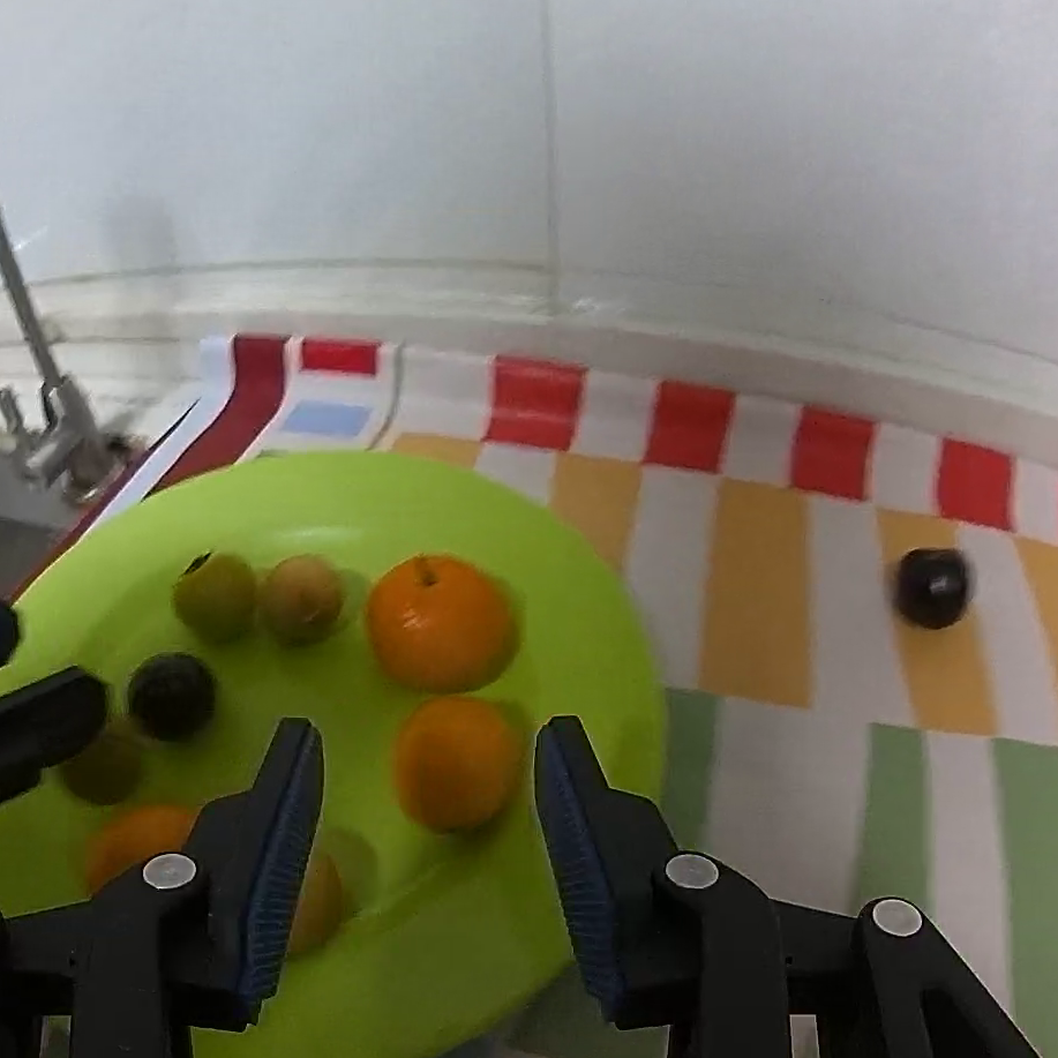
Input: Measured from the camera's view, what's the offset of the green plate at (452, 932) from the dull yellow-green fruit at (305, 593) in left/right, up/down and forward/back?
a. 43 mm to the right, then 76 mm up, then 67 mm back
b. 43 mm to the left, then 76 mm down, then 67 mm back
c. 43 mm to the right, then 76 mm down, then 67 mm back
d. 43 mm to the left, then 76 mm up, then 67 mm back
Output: c. 43 mm to the right, then 76 mm down, then 67 mm back
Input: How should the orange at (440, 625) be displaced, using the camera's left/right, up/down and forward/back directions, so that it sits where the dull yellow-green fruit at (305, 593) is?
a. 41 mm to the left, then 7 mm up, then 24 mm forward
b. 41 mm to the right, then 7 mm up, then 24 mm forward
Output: a. 41 mm to the left, then 7 mm up, then 24 mm forward
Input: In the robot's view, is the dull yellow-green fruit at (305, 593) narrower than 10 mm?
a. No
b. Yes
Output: a. No
